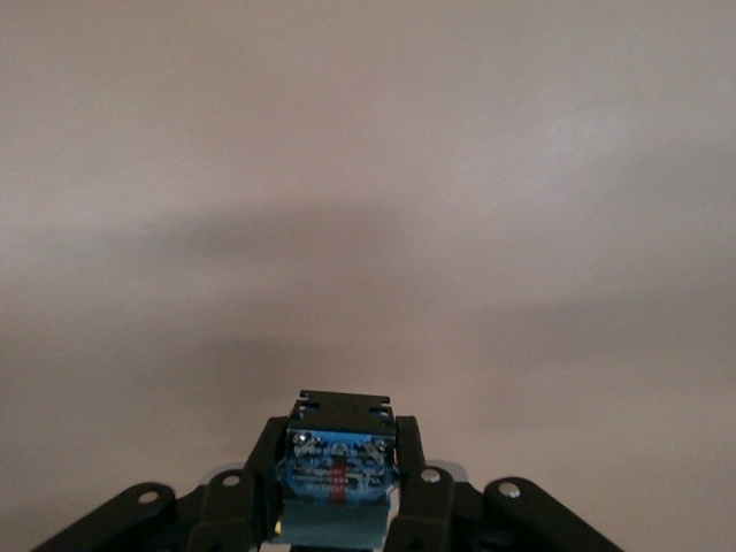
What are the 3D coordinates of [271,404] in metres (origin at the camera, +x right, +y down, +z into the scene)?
(-0.062, 0.079, 0.277)

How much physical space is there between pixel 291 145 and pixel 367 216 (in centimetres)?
5.8

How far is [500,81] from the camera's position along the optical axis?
241 millimetres

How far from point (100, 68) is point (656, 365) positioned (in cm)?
36.5

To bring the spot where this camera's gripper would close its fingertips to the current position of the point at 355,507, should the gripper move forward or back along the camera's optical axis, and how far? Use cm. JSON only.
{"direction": "back", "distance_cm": 2.8}

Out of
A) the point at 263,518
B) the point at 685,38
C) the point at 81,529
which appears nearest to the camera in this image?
the point at 81,529

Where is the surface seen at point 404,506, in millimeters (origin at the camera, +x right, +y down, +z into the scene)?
(8, 54, 104)

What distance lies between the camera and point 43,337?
0.891 feet

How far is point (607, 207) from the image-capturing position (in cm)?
25.2

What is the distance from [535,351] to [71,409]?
0.959 feet

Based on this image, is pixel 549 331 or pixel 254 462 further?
pixel 549 331

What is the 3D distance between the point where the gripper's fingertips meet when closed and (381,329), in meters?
0.110

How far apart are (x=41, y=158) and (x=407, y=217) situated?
0.212 m

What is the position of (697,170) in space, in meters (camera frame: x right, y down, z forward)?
(0.183, -0.060, 0.247)

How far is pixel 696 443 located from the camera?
0.278 meters

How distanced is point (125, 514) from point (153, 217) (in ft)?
0.636

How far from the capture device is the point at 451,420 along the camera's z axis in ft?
0.912

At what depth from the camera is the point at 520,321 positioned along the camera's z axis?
26.6 cm

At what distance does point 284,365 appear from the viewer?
0.895 ft

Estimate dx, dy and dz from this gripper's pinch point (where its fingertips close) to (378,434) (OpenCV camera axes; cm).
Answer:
(1.3, -1.2, -2.8)

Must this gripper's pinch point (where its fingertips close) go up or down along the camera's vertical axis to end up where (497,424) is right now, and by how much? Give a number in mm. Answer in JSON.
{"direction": "down", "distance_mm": 33}

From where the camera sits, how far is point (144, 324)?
27.0 centimetres

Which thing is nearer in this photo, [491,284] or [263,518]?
[263,518]

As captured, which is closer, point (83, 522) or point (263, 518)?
point (83, 522)

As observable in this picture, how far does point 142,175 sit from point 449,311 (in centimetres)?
19.5

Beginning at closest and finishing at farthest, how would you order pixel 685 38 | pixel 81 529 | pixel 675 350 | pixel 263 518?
pixel 81 529 < pixel 263 518 < pixel 685 38 < pixel 675 350

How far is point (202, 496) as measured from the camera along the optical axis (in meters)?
0.118
